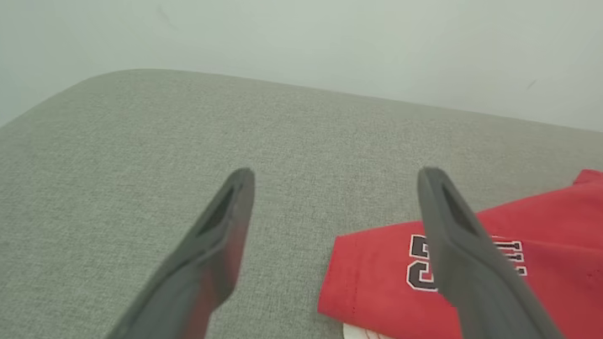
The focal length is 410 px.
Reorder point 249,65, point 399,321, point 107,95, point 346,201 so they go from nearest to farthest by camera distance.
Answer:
point 399,321 < point 346,201 < point 107,95 < point 249,65

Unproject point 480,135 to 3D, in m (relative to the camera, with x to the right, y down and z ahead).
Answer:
(0.182, -0.035, 0.399)

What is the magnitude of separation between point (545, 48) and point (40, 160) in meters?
0.65

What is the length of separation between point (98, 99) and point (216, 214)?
37.8 cm

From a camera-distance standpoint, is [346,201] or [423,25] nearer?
[346,201]

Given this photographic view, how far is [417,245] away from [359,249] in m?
0.03

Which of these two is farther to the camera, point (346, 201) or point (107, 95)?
point (107, 95)

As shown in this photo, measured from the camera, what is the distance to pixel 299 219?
0.894 ft

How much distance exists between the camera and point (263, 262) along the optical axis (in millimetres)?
242

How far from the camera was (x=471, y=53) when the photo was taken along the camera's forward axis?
602mm

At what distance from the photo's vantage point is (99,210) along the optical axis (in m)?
0.27

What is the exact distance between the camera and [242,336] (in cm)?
20.6

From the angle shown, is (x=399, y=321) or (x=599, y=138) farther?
(x=599, y=138)

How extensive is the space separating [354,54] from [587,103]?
0.38 metres

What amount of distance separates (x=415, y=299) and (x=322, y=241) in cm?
7.2

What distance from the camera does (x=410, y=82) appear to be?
0.64 m

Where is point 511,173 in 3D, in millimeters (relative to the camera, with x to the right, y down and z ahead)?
(182, 3, 337)

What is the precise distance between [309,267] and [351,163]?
11.5cm

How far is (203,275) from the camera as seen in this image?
0.08m

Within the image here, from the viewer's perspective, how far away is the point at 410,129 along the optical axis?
39.6 cm

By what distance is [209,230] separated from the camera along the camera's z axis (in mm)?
89

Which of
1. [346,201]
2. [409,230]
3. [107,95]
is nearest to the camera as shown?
[409,230]

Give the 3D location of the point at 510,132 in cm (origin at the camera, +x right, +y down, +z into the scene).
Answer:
(22.4, -4.0, 41.7)
